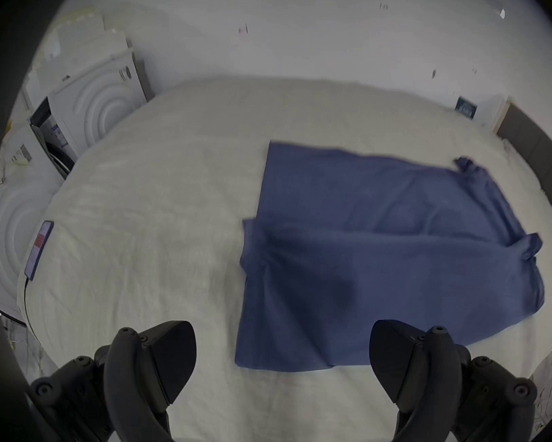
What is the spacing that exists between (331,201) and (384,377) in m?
0.220

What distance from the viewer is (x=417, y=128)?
429 mm

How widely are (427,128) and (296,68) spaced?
68.6 cm

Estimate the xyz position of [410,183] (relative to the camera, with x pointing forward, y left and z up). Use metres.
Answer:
(0.270, -0.227, 0.067)

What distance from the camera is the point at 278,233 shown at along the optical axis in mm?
231

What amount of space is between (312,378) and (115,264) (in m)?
0.294

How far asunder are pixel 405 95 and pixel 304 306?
41.06 inches

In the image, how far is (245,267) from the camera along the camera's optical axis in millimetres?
208

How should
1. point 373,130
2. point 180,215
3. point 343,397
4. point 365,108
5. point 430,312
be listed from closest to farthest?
1. point 343,397
2. point 430,312
3. point 180,215
4. point 373,130
5. point 365,108

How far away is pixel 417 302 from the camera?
0.169 m

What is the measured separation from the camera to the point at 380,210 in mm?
240

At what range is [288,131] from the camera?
14.70 inches

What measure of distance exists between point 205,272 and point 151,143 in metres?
0.377

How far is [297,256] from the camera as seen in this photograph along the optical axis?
21.2 centimetres

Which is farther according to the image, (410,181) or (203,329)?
(410,181)

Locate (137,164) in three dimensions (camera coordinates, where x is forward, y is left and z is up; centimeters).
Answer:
(34.1, 30.2, 12.8)

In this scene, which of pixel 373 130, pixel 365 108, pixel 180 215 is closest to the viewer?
pixel 180 215

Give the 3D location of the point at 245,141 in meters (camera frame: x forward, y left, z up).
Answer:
(0.353, 0.061, 0.155)

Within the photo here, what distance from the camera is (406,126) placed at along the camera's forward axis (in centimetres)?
42.6

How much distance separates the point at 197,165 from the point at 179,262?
183 millimetres

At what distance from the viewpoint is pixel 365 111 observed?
0.468 metres

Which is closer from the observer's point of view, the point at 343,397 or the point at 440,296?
the point at 343,397

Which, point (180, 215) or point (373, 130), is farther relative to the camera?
point (373, 130)
